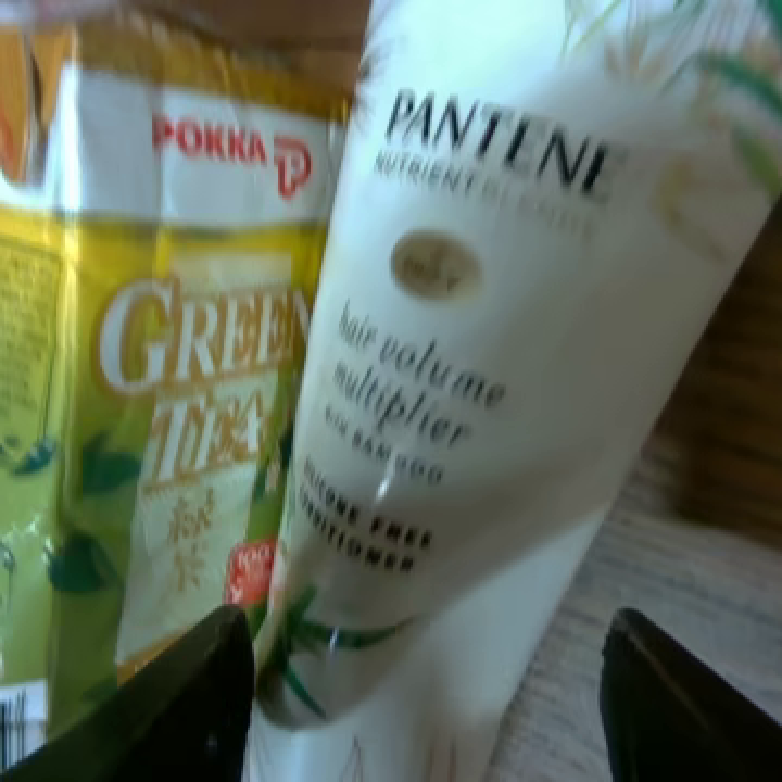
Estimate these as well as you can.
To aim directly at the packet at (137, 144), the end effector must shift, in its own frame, up.
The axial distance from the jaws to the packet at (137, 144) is 2cm.
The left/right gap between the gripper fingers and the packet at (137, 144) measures 4cm to the left.
